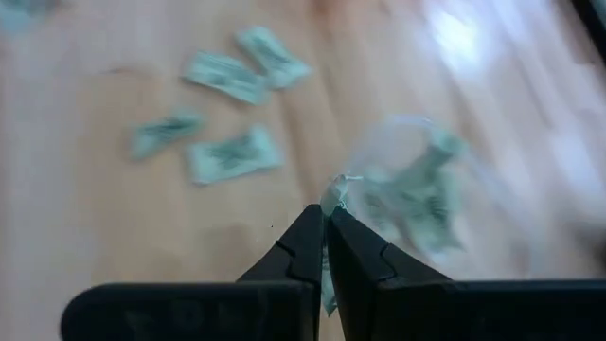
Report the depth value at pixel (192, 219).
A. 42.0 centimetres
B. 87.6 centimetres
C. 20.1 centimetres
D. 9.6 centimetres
C. 20.1 centimetres
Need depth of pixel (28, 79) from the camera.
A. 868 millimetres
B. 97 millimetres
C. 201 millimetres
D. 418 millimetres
C. 201 millimetres
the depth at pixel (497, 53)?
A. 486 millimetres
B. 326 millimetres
B. 326 millimetres
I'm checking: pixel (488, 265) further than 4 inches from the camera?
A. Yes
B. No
A. Yes
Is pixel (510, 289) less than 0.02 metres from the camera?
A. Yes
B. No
B. No
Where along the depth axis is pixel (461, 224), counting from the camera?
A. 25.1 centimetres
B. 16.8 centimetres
A. 25.1 centimetres
